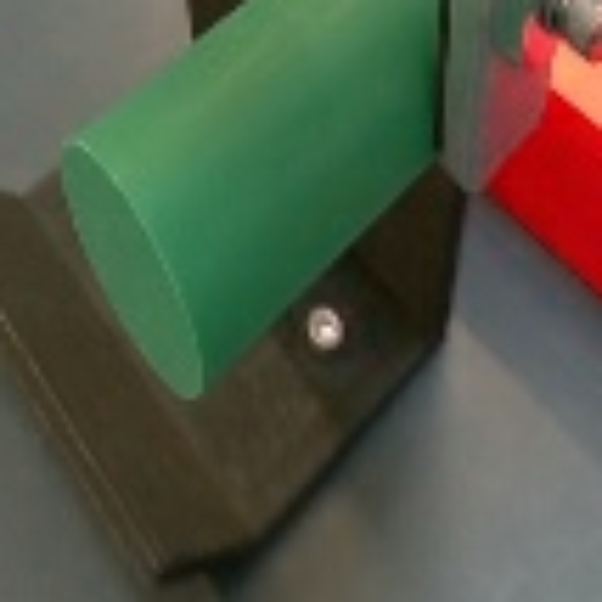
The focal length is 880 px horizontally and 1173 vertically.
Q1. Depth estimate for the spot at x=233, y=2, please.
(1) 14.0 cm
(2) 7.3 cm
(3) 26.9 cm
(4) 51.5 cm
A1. (3) 26.9 cm

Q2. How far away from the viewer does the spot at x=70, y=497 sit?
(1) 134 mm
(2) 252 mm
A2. (2) 252 mm

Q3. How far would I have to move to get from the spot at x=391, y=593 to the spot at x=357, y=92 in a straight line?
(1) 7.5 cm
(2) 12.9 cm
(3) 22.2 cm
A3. (2) 12.9 cm

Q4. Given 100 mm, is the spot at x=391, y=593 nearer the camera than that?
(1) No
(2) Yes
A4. (1) No

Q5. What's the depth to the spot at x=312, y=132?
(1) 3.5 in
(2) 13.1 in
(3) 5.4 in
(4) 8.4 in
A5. (3) 5.4 in

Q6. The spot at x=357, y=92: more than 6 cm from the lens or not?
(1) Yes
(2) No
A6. (1) Yes

